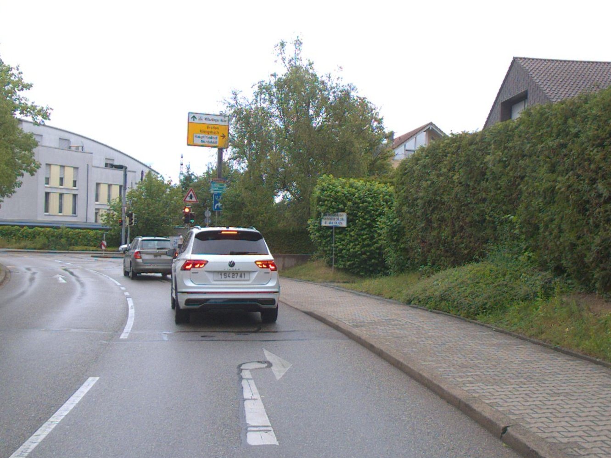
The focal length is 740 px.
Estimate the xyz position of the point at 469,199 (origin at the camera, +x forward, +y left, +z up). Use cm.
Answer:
(1579, -349, 59)

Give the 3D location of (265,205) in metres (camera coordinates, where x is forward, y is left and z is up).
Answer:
(32.08, 1.74, 0.98)

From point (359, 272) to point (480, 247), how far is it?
864 centimetres

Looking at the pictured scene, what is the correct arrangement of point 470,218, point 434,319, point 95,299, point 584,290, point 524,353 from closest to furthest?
point 524,353, point 584,290, point 434,319, point 470,218, point 95,299

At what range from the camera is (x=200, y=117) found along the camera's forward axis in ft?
114

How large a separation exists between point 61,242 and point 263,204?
38.0 meters

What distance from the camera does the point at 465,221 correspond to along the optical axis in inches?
638

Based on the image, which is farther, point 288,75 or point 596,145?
point 288,75

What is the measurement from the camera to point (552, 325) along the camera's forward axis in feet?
33.4

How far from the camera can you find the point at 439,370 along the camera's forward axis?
26.5 ft

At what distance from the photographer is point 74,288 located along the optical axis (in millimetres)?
21100

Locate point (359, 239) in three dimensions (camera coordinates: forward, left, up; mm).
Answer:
(23895, -1745, -326)

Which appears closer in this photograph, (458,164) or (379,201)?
(458,164)

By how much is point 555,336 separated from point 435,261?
8.48m

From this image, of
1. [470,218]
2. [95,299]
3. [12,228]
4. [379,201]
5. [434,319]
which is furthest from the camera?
[12,228]

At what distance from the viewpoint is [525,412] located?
20.2 ft

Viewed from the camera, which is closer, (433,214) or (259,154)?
(433,214)

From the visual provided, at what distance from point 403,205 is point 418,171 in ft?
5.36

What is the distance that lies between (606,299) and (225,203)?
81.6ft

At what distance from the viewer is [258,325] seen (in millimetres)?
12522

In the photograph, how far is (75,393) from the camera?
286 inches

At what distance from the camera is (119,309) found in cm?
1572

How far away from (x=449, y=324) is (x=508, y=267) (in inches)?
70.9
